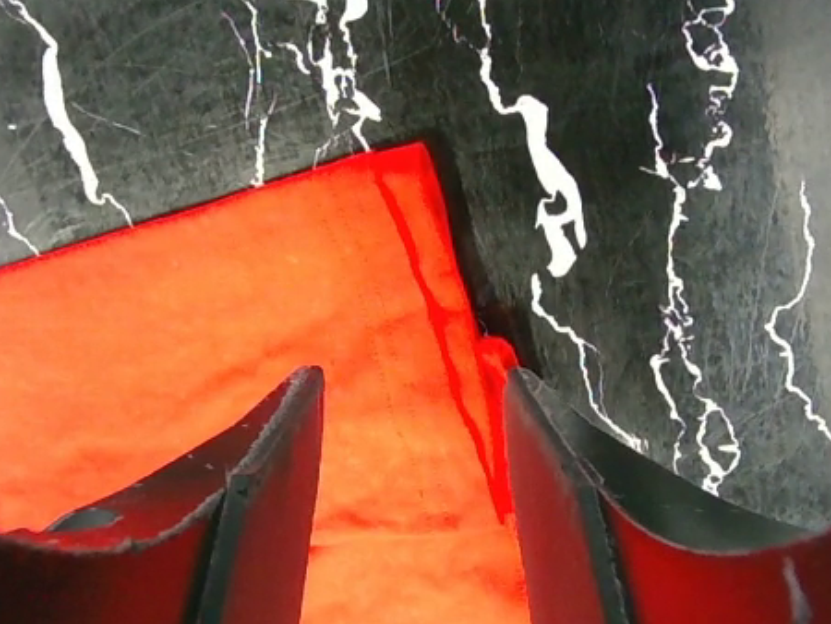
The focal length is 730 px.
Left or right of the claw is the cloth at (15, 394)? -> The cloth at (15, 394) lies to the gripper's left.
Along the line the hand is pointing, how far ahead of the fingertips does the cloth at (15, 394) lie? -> The remaining forward travel before the fingers are even with the cloth at (15, 394) is 0.060 metres.
